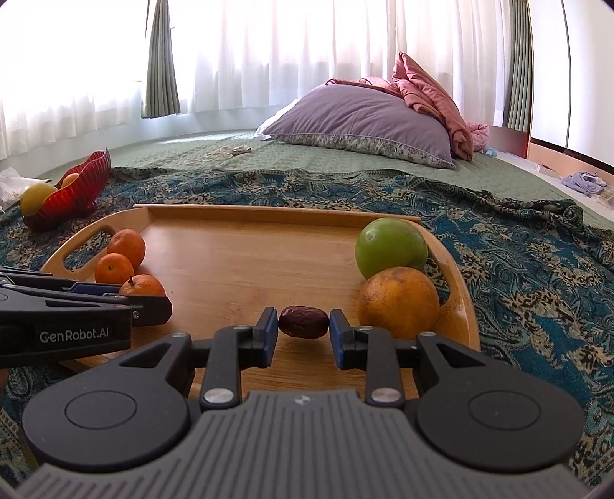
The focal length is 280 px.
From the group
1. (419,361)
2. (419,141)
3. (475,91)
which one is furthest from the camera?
(475,91)

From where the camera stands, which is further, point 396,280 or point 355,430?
point 396,280

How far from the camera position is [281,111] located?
114.8cm

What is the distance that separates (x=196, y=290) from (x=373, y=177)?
44.8 cm

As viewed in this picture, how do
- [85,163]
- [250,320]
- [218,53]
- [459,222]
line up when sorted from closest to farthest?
[250,320] < [459,222] < [85,163] < [218,53]

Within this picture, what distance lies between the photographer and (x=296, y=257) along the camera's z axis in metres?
0.269

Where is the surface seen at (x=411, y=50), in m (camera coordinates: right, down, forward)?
(0.612, -1.091, 1.261)

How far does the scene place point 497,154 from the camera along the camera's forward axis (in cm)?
118.2

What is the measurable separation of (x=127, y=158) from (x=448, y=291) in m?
1.177

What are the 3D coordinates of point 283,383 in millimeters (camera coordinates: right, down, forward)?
(-11, 79, 149)

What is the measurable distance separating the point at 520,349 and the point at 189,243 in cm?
32.3

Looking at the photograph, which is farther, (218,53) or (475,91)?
(218,53)

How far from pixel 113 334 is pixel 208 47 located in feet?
6.094

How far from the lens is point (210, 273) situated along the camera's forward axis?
0.797 ft

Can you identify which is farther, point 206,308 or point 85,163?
point 85,163

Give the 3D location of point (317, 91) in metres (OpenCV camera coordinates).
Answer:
(0.054, -0.594, 1.004)

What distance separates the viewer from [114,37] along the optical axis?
1.037m

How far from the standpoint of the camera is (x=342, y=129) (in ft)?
2.905

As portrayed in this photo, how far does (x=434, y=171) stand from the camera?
701mm

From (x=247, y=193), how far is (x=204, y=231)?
15.2cm

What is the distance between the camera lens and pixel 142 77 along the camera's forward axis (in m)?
1.327

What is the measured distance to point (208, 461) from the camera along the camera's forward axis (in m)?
0.037

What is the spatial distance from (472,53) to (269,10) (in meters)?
1.207
